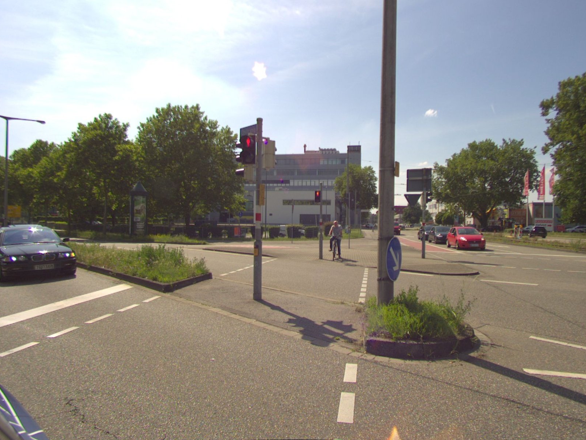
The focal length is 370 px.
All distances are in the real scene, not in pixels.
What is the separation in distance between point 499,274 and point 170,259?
10514 mm

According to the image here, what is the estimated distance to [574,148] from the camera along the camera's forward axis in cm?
5026

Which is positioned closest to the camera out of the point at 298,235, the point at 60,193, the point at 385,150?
the point at 385,150

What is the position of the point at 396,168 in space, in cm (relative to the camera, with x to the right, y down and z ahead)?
(139, -67, 491)

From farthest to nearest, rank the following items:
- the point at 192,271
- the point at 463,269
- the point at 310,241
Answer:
the point at 310,241 > the point at 463,269 > the point at 192,271

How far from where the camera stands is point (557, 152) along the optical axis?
164 ft

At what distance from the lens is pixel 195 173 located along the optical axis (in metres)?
42.9

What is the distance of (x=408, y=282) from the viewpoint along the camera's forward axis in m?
10.0

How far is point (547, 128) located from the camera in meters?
53.6

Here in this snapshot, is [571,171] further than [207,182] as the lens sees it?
Yes

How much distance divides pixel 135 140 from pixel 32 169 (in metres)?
26.0

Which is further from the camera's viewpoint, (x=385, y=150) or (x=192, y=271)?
(x=192, y=271)

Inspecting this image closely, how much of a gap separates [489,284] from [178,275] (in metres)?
7.95

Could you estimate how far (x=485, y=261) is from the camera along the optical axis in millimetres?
16200

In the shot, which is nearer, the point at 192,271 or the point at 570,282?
the point at 192,271

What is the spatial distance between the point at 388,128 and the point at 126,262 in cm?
875

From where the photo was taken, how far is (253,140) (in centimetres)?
682

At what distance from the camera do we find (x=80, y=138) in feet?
125

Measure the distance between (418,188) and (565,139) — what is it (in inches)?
2040

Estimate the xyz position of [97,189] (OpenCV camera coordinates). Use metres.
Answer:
(-21.40, -3.23, 40.25)

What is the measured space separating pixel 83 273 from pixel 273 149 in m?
7.38

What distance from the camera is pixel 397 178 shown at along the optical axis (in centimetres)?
498

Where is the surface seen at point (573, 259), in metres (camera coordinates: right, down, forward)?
(13.02, 1.75, 16.87)
